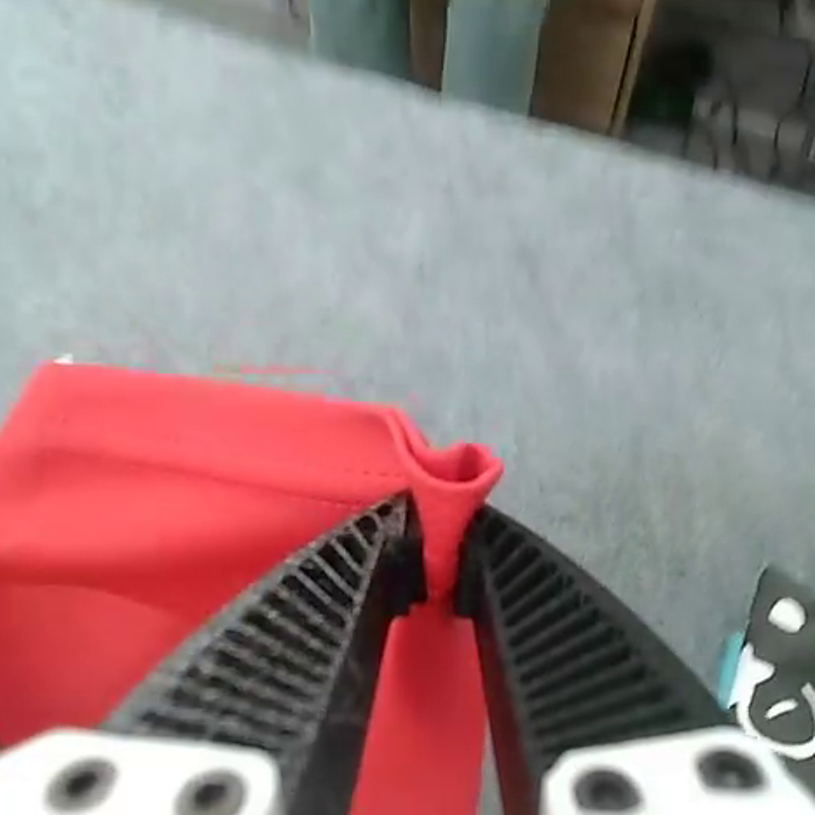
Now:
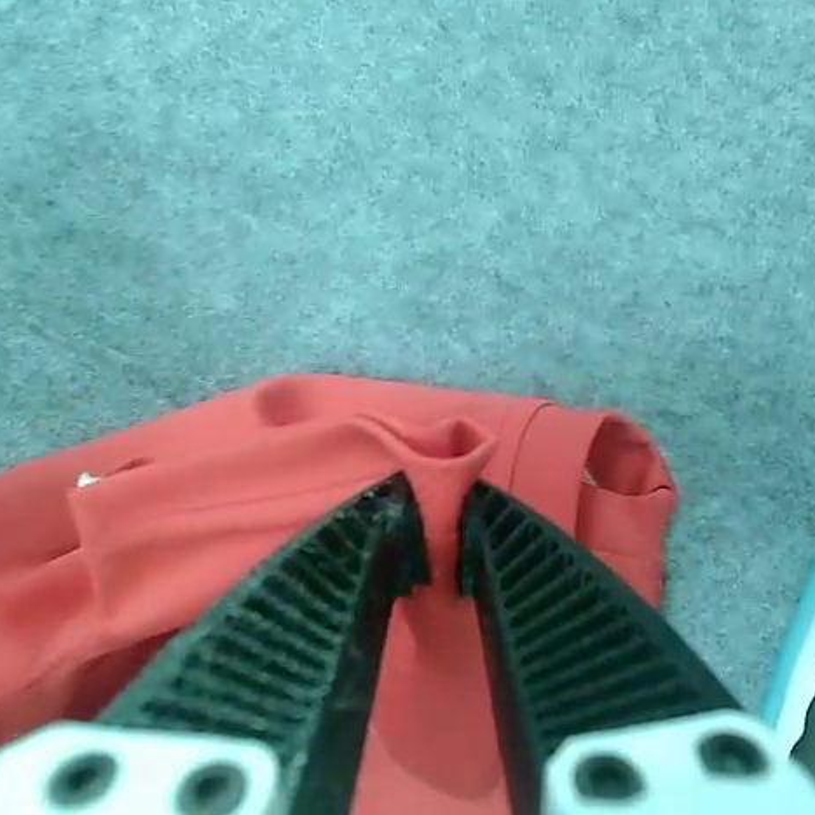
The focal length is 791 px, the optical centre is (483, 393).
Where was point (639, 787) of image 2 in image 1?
on the gripper
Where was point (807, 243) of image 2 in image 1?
[645, 524]
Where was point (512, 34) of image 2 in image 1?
[404, 387]
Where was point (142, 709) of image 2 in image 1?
on the gripper
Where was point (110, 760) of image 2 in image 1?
on the gripper
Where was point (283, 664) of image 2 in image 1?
on the gripper
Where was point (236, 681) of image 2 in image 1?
on the gripper
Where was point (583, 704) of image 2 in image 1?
on the gripper
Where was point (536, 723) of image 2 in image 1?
on the gripper
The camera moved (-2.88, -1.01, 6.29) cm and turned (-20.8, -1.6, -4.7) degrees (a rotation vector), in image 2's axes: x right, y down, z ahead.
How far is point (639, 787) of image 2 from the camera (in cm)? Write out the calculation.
Match in image 1: it moves with the camera, so can't triangulate
Depth by eye ≈ 7.3 cm
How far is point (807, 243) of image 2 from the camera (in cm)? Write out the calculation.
Match in image 1: (645, 524)
Lens distortion: small
Without the rotation = (645, 524) rotated by (20.8, 1.6, 4.7) degrees = (669, 248)
Disparity in x = 669 − 807 = -138 px
Pixels from centre = 669 − 483 = 186 px
Depth = (focal length × move right − pixels from centre × move ahead) ÷ disparity = (791 × (-2.88) − 186 × 6.29) ÷ (-138) = (-2278.08 − 1169.94) ÷ (-138) = -3448.02 ÷ (-138) = 25.0 cm
